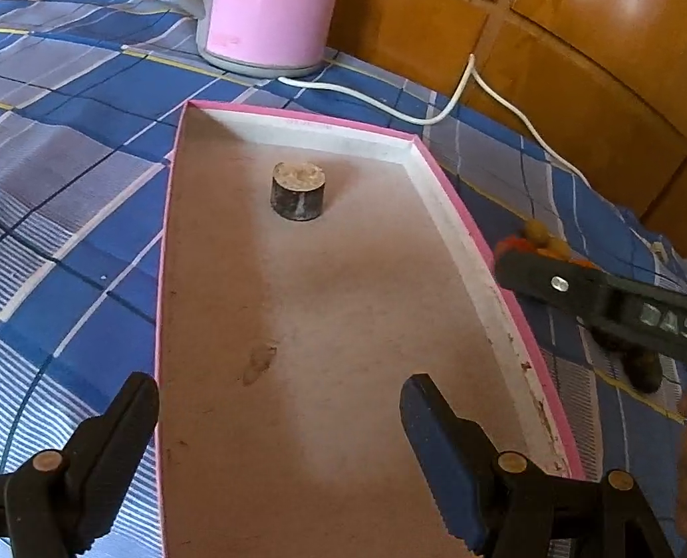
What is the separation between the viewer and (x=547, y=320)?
278 millimetres

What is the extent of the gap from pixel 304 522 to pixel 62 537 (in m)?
0.107

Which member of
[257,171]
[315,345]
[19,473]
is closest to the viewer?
[19,473]

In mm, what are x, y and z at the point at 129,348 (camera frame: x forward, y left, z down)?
(156, 91, 31)

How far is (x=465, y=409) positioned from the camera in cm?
19.4

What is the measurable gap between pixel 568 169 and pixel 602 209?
0.072 m

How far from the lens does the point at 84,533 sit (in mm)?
53

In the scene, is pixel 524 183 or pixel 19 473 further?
pixel 524 183

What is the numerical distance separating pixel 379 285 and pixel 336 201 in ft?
0.230

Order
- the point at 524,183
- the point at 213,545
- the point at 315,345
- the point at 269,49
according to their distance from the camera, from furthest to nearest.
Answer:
the point at 524,183
the point at 269,49
the point at 315,345
the point at 213,545

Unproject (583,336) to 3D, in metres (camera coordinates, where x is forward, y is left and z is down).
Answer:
(0.286, -0.195, 0.046)

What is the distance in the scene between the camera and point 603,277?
0.424 ft

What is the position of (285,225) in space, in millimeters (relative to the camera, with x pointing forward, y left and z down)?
(235, 33, -31)

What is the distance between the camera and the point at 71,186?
0.202 metres

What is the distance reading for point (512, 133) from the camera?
48.4 cm

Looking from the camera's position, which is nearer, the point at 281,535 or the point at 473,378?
the point at 281,535

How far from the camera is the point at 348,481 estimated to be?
152 mm

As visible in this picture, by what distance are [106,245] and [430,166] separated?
227 millimetres

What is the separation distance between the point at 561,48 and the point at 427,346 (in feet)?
1.552

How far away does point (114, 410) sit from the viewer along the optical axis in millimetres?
80

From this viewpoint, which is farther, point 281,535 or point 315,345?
point 315,345

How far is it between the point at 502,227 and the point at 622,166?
359 millimetres

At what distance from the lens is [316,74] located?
0.410m
